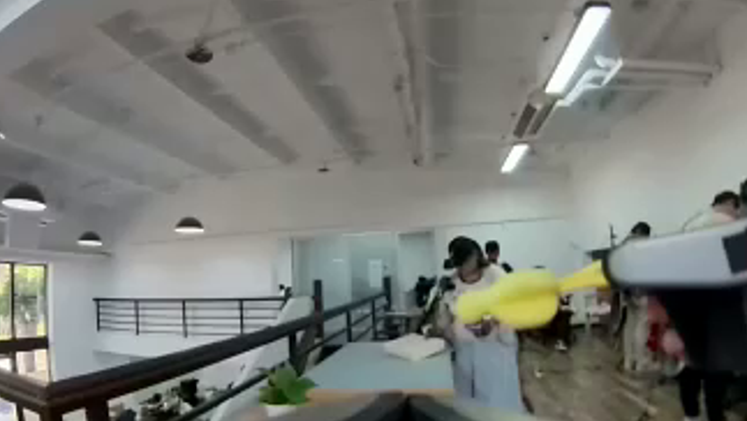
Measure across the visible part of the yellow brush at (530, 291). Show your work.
True size ≈ 3.1 cm
Opposite edges: (529, 272), (534, 328)
Size in the image = √((534 − 529)² + (328 − 272)²) = 56 px
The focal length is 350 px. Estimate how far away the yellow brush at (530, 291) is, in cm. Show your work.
Depth = focal length × true size / size in the image = 350 × 3.1 / 56 = 19.4 cm
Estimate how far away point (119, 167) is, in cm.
541.5
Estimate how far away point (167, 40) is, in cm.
307.3
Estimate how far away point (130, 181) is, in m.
5.663
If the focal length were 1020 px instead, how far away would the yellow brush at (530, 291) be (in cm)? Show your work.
Depth = focal length × true size / size in the image = 1020 × 3.1 / 56 = 56.5 cm
